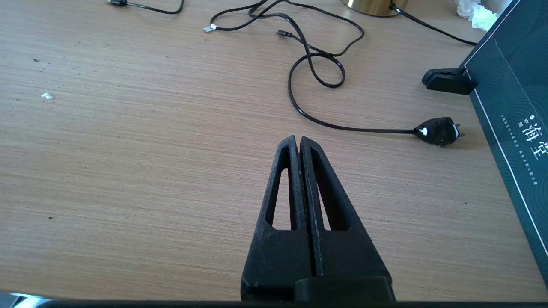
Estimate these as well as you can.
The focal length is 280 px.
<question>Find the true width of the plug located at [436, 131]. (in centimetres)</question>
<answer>I'd say 3.2 centimetres.</answer>
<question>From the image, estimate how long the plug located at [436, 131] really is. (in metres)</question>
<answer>Approximately 0.046 metres.</answer>
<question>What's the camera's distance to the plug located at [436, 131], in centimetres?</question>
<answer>The camera is 30.7 centimetres from the plug located at [436, 131].</answer>
